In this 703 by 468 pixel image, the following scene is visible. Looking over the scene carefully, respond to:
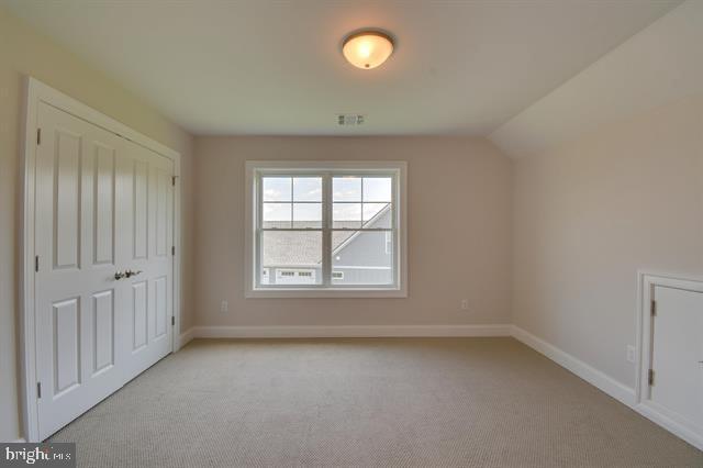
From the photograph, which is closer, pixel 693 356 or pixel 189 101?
pixel 693 356

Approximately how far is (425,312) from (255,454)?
2465 millimetres

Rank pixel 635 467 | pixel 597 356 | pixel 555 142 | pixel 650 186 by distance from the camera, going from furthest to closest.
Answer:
pixel 555 142 → pixel 597 356 → pixel 650 186 → pixel 635 467

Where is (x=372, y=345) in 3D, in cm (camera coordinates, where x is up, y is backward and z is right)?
(-127, -337, 24)

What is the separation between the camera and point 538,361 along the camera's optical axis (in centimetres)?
297

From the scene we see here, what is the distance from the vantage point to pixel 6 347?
1.61 metres

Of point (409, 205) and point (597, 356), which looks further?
point (409, 205)

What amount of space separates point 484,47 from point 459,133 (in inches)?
68.4

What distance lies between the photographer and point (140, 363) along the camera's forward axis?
265 centimetres

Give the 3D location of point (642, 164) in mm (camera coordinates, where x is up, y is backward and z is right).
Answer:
(512, -2168, 2132)

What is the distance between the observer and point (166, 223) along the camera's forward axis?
119 inches

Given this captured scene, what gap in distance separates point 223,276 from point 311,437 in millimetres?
2320

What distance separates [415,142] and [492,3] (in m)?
2.16

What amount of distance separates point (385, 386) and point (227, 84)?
2.77 meters

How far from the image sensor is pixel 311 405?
2.21 m

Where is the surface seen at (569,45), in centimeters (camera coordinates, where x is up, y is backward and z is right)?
(117, -183, 135)

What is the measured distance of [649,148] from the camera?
2.12 m

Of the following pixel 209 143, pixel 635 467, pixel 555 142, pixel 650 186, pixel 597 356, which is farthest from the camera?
pixel 209 143

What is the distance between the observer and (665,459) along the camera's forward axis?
1694mm

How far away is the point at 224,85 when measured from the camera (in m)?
2.35

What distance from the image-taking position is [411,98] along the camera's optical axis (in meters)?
2.59

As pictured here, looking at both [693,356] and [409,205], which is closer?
[693,356]

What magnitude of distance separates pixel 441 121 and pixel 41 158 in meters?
3.22
